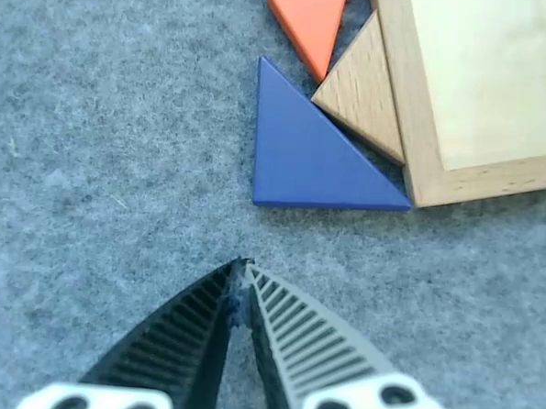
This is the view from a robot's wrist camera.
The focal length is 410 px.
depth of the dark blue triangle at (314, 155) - 12.0 cm
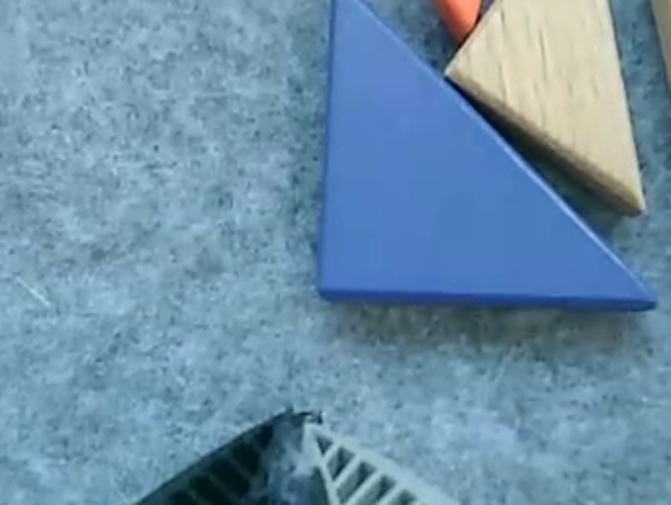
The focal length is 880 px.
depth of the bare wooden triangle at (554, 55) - 12.2 cm
